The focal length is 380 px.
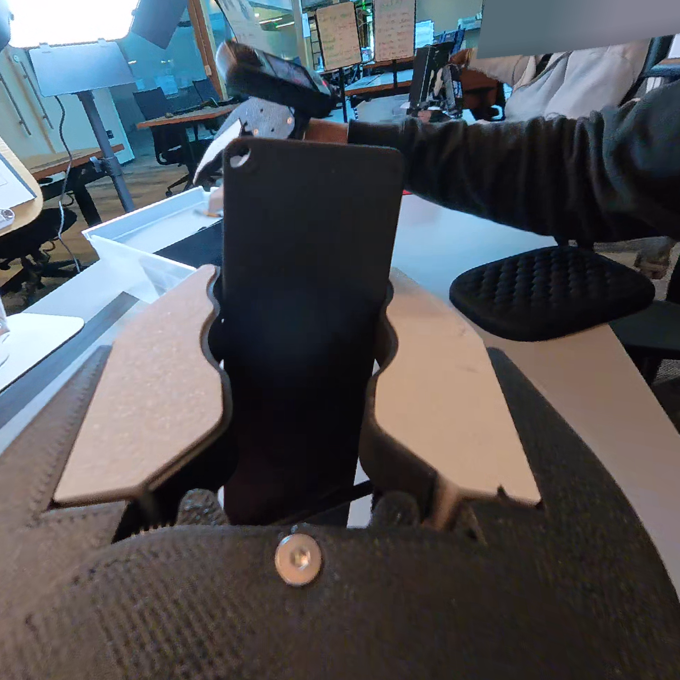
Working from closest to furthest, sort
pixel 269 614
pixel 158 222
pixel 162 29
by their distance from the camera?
pixel 269 614
pixel 158 222
pixel 162 29

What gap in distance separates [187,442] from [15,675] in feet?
0.108

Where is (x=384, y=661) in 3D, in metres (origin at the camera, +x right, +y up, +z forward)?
(0.004, -0.034, 0.047)

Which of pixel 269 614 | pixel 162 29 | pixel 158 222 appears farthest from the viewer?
pixel 162 29

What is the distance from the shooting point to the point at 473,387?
0.086 m

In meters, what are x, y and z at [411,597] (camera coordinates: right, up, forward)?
(0.008, -0.030, 0.052)

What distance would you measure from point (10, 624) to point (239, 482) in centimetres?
7.9

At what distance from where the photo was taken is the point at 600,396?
0.325 meters

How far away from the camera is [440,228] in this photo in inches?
23.86

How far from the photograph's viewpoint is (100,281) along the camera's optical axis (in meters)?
0.599

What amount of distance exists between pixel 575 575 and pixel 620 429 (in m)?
0.293

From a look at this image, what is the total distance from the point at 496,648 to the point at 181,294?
95 mm

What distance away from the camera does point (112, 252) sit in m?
0.468

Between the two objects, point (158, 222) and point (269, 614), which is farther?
point (158, 222)

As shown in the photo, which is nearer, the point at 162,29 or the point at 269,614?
the point at 269,614

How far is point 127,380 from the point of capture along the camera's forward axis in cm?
7.9

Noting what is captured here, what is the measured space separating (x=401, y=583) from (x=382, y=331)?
6.1 centimetres

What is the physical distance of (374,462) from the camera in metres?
0.078

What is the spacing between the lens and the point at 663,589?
0.060 m

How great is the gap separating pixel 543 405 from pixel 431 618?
0.049 meters

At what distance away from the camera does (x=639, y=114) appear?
332 mm

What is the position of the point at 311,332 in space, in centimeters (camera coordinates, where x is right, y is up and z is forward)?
(-0.9, 0.3, 10.9)
